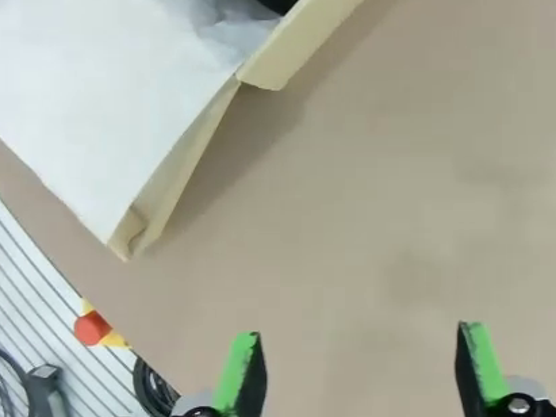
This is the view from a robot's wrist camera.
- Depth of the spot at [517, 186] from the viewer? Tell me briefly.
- The camera is 0.380 m from the spot at [517, 186].
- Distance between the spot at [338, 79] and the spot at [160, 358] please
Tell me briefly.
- Straight line: 0.332 m.
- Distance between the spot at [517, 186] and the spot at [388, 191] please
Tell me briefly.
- About 0.112 m.
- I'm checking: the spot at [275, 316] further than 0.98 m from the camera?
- no
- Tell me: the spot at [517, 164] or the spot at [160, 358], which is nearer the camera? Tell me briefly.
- The spot at [517, 164], by the look of it.
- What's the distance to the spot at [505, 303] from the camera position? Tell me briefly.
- 0.400 m.
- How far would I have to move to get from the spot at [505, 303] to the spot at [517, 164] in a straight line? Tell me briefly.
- That's roughly 0.125 m.
